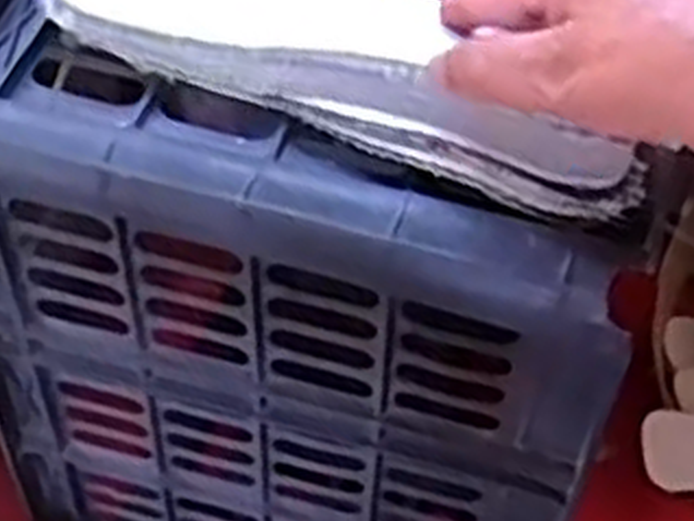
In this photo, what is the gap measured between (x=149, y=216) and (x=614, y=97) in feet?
0.579

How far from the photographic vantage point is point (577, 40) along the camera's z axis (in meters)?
0.366

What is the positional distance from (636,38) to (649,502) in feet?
1.917

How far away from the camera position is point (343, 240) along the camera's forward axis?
1.424 ft

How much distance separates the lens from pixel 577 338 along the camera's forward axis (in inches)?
16.91

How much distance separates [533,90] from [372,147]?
0.294 ft

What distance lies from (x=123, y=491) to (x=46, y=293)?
16.6 centimetres

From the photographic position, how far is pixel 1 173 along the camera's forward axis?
1.523 feet

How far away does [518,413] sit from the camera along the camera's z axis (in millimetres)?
505

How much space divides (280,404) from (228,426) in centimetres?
4.7

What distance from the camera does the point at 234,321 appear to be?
0.511 metres

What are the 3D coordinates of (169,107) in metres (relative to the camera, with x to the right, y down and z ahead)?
(-0.067, -0.057, 0.475)

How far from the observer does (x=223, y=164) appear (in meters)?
0.448

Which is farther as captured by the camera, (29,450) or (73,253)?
(29,450)

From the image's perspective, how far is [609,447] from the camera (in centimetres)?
89.1

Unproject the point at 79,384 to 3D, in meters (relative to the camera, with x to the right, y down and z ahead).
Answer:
(-0.123, 0.057, 0.589)

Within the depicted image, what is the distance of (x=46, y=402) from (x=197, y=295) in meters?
0.143

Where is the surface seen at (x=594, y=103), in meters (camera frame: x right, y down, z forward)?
(0.072, -0.046, 0.370)

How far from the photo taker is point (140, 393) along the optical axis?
0.578m
